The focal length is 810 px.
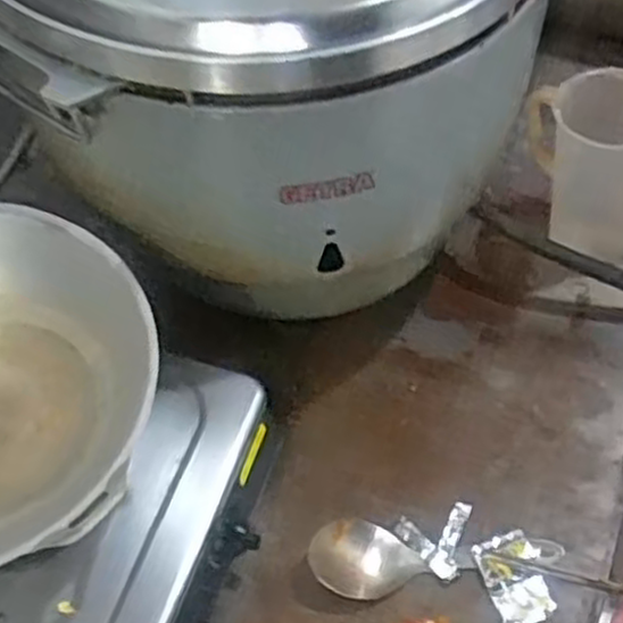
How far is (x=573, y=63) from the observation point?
109.8cm

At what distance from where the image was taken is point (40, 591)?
657mm

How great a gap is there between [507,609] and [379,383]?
0.279m

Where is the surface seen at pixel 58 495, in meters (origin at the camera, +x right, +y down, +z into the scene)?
(-0.204, 0.154, 0.666)

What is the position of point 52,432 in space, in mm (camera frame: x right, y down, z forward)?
(-216, 107, 700)

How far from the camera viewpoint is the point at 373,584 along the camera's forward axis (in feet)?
2.382

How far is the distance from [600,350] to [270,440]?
1.209ft

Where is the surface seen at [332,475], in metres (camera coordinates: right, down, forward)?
(0.022, 0.170, 0.809)

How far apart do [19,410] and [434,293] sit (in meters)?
0.458

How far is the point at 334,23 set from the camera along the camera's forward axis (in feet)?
1.873

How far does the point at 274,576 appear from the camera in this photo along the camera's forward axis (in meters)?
0.756

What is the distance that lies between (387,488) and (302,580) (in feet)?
0.411

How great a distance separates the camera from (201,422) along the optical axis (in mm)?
750

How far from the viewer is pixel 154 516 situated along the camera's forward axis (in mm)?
708

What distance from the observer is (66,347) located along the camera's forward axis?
73.1 cm

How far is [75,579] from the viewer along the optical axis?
2.190 ft
